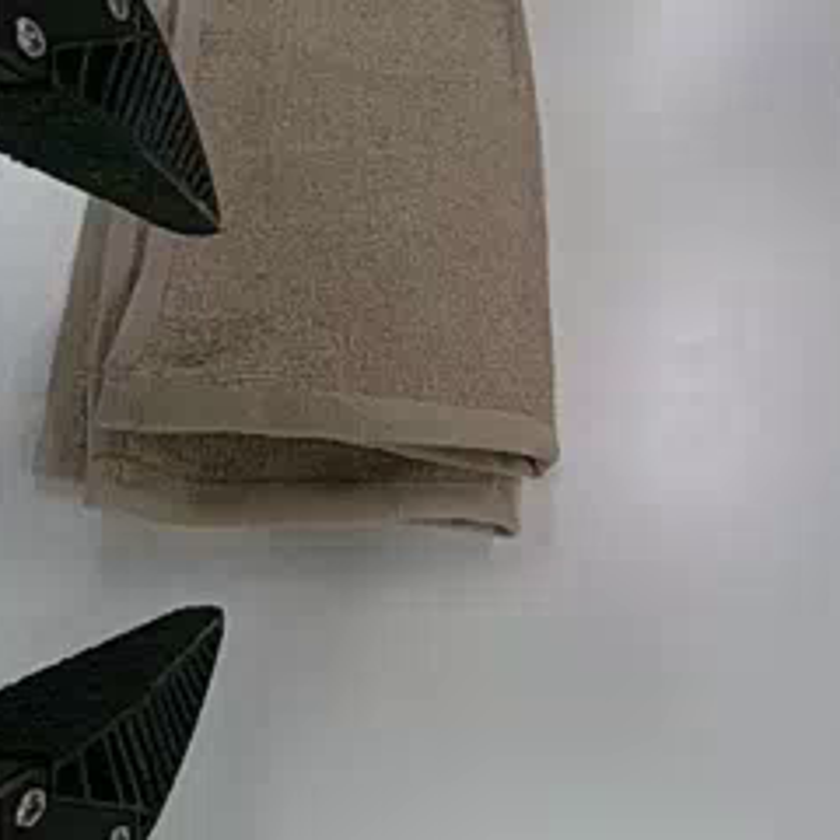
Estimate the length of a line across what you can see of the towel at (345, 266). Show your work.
Actual size: about 18.0 cm
Edges: (75, 266), (544, 266)
Size in pixels = 544 - 75 = 469 px
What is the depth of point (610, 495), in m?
0.332
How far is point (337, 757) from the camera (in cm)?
24.4
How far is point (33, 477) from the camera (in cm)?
23.8
